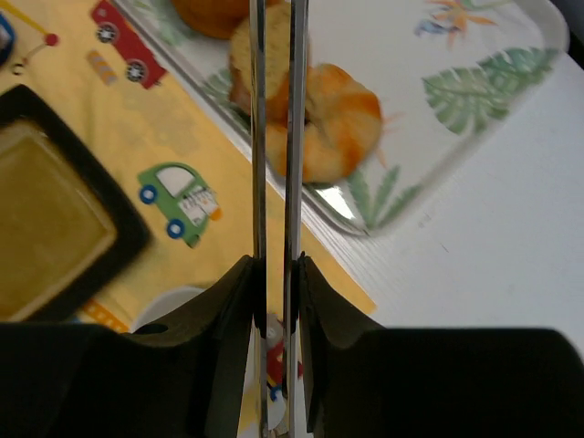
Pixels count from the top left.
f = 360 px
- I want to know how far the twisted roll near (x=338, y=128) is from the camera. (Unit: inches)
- roughly 11.6 in
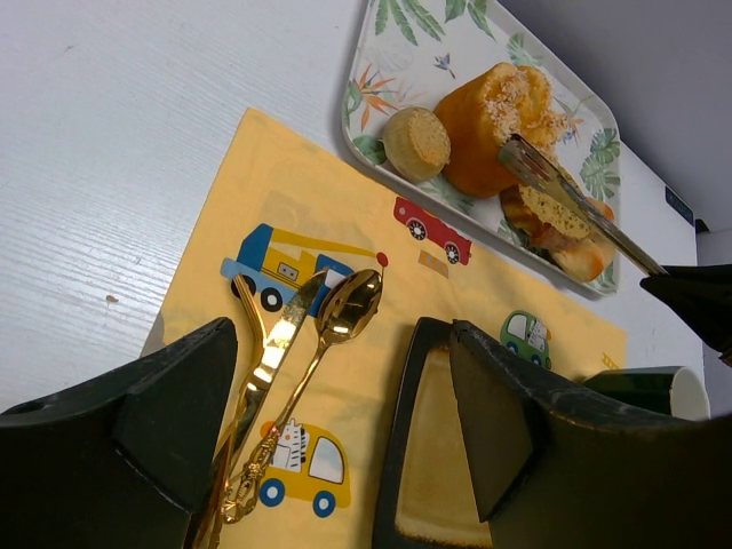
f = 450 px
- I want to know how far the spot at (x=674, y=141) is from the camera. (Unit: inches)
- roughly 27.9 in
